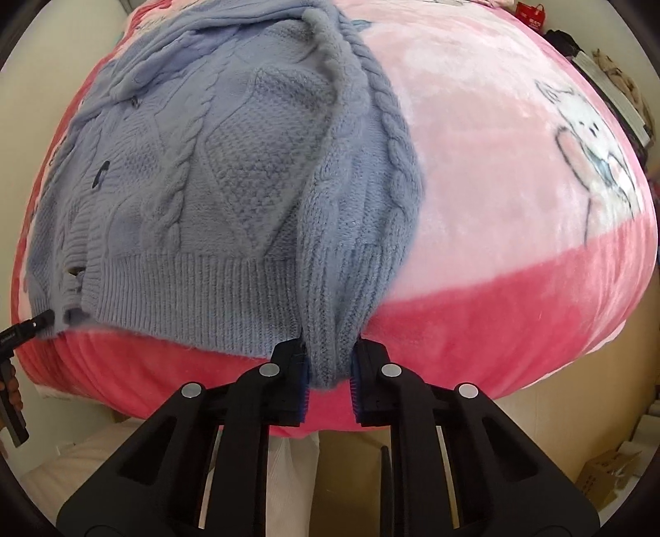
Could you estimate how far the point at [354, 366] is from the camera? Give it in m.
That's 0.087m.

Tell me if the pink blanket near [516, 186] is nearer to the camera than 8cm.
No

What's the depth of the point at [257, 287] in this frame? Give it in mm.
Somewhere near 125mm.

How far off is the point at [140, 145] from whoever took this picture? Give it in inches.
About 6.3in.

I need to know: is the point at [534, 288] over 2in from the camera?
Yes

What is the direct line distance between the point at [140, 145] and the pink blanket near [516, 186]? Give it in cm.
Looks like 29.4cm.

